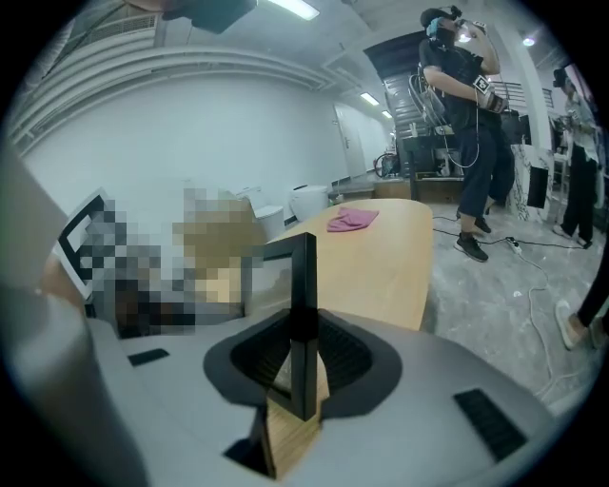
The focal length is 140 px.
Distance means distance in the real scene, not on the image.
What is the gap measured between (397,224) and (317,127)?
2987mm

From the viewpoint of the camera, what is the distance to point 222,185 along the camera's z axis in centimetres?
150.6

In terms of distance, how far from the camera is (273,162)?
75.11 inches

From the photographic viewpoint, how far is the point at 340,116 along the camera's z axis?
2860mm

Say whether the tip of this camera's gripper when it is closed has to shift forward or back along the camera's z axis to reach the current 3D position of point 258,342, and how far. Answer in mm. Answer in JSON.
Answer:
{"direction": "back", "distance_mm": 36}

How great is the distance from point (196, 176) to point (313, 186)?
151.7 centimetres

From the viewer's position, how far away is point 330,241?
1.361 ft

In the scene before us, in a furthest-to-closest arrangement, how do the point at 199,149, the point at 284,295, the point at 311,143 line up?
the point at 311,143 > the point at 199,149 > the point at 284,295

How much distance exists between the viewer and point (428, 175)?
4.520 ft

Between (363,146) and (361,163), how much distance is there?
2.139 ft

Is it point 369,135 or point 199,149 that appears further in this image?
point 369,135

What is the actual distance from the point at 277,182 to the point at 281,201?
0.942ft

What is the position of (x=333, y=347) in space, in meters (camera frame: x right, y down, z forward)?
(0.019, 0.066, 0.076)

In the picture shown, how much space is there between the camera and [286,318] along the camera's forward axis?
0.09m

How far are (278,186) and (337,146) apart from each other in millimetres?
1982

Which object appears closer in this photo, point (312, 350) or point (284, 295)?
point (312, 350)

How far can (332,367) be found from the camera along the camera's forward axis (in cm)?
7.5

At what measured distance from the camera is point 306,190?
187.5cm

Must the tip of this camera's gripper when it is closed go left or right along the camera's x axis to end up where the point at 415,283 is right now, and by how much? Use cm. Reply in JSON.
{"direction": "right", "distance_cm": 19.3}

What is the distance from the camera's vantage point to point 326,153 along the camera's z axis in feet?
8.78

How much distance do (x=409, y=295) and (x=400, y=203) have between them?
0.51 m

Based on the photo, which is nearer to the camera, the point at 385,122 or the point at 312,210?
the point at 312,210

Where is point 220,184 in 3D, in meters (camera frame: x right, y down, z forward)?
(-0.969, -0.672, 1.489)

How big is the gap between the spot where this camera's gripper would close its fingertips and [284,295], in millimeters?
14

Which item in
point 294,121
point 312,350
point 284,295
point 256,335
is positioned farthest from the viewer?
point 294,121

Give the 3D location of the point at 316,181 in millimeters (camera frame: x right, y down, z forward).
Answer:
(254, -1123, 2563)

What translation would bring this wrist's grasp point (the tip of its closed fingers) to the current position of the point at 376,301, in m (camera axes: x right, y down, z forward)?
(0.120, 0.040, 0.092)
